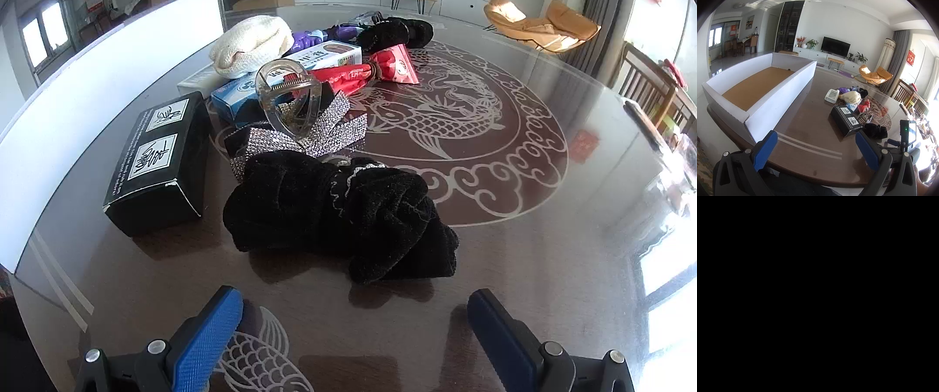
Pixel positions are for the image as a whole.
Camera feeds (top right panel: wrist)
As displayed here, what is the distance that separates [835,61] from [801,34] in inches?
61.33

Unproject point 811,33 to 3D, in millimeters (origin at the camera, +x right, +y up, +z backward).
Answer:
(-149, 2410, -2456)

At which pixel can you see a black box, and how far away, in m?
(846, 120), 0.262 m

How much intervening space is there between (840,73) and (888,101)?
2144 millimetres

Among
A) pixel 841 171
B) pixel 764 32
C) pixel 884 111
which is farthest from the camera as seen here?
pixel 764 32

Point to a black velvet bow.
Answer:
[876,130]

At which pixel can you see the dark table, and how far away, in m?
[803, 120], 0.271 m

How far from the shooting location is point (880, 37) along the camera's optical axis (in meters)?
1.88

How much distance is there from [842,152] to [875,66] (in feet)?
11.03

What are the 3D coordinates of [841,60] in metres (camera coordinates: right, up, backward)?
(0.833, 1.400, -2.621)

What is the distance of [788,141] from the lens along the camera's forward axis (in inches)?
8.20

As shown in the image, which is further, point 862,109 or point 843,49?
point 843,49

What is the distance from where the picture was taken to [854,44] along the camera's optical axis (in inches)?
92.19

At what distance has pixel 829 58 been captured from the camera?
2.42 metres

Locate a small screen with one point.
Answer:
[910,136]

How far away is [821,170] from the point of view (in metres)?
0.17

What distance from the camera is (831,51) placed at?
8.698 ft

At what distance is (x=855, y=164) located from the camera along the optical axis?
0.618 feet

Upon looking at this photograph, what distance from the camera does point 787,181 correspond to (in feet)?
0.46

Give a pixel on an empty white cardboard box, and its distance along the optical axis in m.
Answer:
(769,99), 0.164 m

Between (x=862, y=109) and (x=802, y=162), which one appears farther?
(x=862, y=109)

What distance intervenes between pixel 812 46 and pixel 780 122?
10.254ft

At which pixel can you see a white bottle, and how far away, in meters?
[832,96], 0.387 meters
